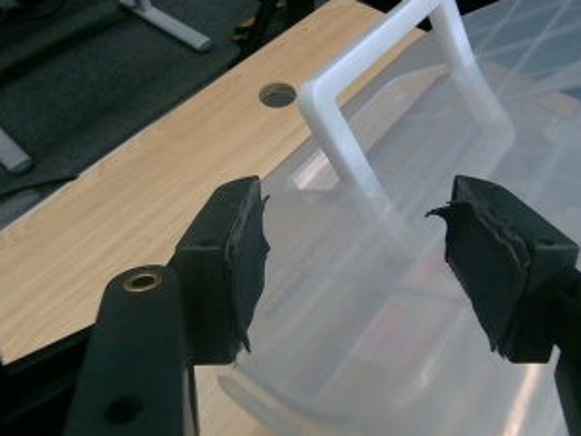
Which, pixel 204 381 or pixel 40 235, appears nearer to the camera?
pixel 204 381

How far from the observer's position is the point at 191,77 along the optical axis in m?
1.59

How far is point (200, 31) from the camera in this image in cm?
173.5

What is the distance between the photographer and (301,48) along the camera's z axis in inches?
23.83

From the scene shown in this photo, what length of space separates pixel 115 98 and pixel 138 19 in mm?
467

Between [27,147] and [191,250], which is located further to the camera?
[27,147]

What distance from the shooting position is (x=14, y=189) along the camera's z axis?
4.391 feet

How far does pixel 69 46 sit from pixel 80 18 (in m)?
0.19

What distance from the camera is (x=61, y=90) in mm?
1563

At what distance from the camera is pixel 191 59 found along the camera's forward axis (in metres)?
1.64

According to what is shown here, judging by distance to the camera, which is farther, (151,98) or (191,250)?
(151,98)

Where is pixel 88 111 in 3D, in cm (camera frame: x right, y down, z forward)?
(-70.4, -37.5, 150.7)

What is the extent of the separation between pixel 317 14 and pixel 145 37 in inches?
51.33

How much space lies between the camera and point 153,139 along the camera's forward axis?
52.0 centimetres

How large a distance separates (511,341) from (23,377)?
88 millimetres

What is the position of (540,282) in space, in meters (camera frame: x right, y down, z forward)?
(0.047, 0.012, 0.075)

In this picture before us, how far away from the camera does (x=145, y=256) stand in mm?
433

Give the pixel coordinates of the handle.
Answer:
(332, 132)
